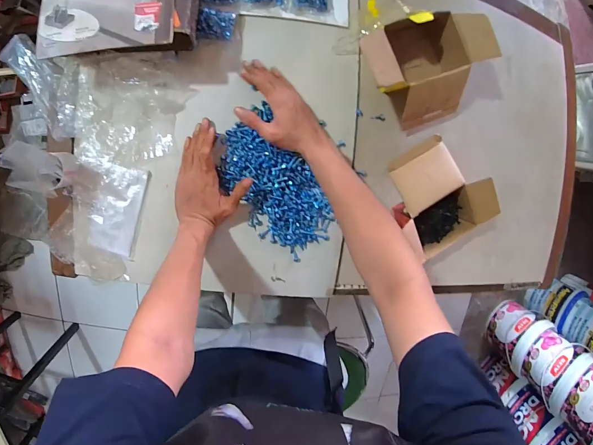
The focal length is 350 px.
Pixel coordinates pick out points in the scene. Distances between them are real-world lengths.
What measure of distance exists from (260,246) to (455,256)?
40.1cm

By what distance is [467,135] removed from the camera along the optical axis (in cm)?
58.3

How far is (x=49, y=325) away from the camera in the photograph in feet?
4.32

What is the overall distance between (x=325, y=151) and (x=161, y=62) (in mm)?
285

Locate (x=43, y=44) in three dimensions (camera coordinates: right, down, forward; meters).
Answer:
(-0.342, -0.257, 0.337)

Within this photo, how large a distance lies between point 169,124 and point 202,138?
0.07 meters

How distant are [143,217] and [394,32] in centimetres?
56.2

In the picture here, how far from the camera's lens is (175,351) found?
0.959 feet

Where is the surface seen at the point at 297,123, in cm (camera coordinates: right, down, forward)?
(0.4, -13.8, 46.9)

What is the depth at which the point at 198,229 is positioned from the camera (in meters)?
0.48

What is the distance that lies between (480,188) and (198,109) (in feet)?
1.58

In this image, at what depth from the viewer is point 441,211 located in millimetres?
536

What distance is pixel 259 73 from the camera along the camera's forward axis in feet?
1.62

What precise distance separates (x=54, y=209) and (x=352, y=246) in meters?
0.48

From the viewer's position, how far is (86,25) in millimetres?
344

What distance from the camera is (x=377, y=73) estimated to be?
421 mm

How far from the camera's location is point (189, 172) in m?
0.49

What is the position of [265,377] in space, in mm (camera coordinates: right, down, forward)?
(-41, 247, 507)
